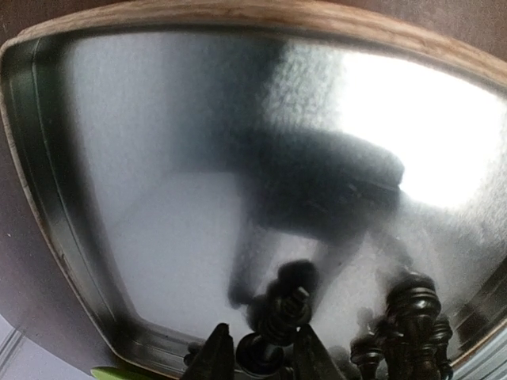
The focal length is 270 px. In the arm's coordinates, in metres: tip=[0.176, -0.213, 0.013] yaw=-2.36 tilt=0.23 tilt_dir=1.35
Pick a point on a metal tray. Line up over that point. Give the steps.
Metal tray: pixel (204, 162)
Going straight down, the gripper lands at: (266, 322)
Offset right in the picture ≈ -0.016 m
Offset up in the picture ≈ 0.068 m
Picture right, in the arm's axes = (cos(yaw), sin(yaw)) = (cos(-2.36), sin(-2.36)) = (-0.710, -0.704)
Picture up, in the arm's axes = (-sin(yaw), cos(yaw)) = (0.704, -0.710)
Move = offset right × picture right + offset up × picture up = -0.016 × (-0.710, -0.704) + 0.068 × (0.704, -0.710) = (0.059, -0.037) m
Target = tip + move = (0.176, -0.213) + (0.059, -0.037) = (0.235, -0.250) m
Distance to move = √(0.059² + (-0.037)²) = 0.070 m
Already lined up (within 0.02 m)? 0.070 ≥ 0.02, so no
